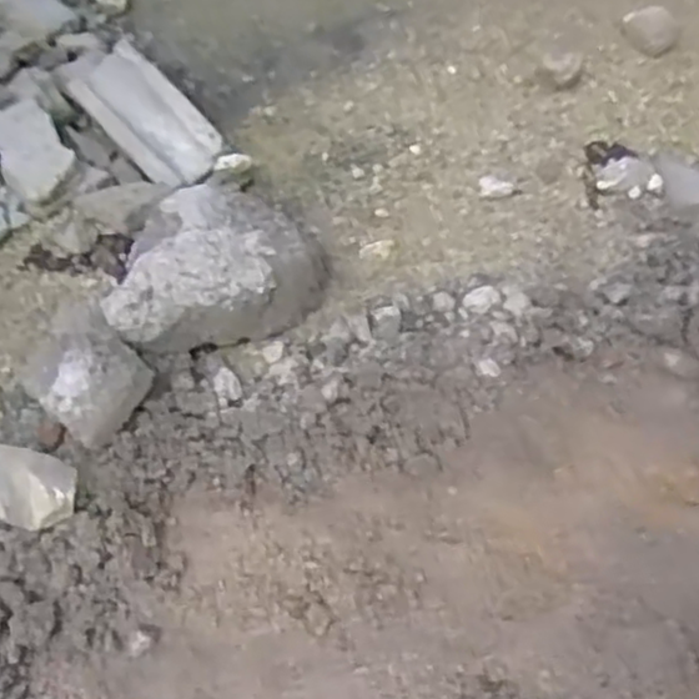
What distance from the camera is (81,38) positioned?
3.893 feet

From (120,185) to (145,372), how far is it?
0.324 meters

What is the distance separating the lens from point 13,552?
0.763 m

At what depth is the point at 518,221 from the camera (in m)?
1.006

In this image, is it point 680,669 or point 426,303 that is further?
point 426,303

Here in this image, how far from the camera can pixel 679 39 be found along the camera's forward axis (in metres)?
1.212

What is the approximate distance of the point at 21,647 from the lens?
0.735 m

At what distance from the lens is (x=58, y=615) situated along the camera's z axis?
29.74 inches

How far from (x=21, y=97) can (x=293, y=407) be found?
567 mm

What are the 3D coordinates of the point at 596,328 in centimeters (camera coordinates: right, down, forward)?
(24.8, -2.1, 88.4)

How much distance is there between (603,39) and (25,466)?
942mm

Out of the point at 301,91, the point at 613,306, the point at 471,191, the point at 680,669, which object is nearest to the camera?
the point at 680,669

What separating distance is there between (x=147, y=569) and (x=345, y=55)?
2.568 feet

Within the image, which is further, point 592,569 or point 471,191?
point 471,191

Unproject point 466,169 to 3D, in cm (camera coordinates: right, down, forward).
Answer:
(14.2, -21.9, 106.1)

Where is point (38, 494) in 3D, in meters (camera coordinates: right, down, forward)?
(-0.267, 0.124, 0.754)

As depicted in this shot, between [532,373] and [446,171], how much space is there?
0.314 m

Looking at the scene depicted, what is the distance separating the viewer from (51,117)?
1.056 meters

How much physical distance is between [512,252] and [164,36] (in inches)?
24.00

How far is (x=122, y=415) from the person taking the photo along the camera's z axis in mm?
802

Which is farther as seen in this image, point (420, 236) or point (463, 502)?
point (420, 236)

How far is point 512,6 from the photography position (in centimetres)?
127.0

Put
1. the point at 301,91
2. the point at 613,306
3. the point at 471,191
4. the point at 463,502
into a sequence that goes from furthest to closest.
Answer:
the point at 301,91 > the point at 471,191 > the point at 613,306 > the point at 463,502
